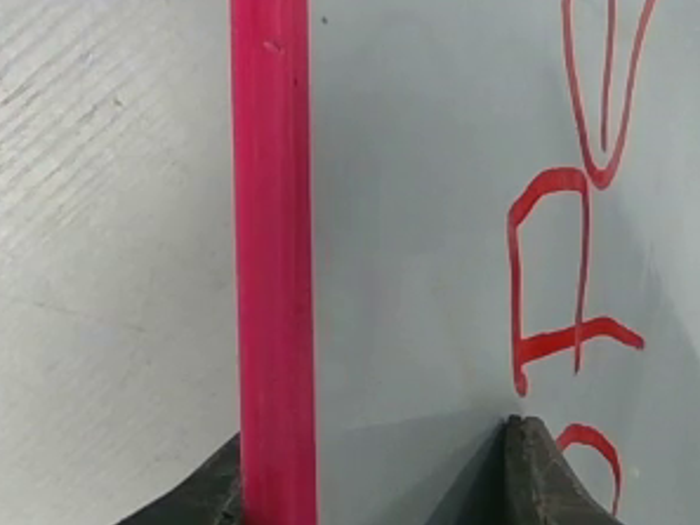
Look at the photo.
Checking the surface at <392, 351> against the surface at <538, 227>, the farther from the camera turns out to be the surface at <538, 227>.
The surface at <53, 316> has a depth from the camera of 30.0 cm.
The camera sees the surface at <347, 432> at a depth of 11.2 cm.
Measured in 3D, the distance from the surface at <53, 316> to the surface at <392, 351> is 20.2 cm.
The distance between the camera and the surface at <588, 370> comes out to 17.4 cm.
Out of the surface at <274, 460> and the surface at <206, 48>, the one further from the camera is the surface at <206, 48>.
In the real scene, the surface at <588, 370> and the surface at <206, 48> are separated by 17.2 cm, point to point.
The Euclidean distance from the surface at <274, 460> to the surface at <347, 432> measures 1.1 cm.
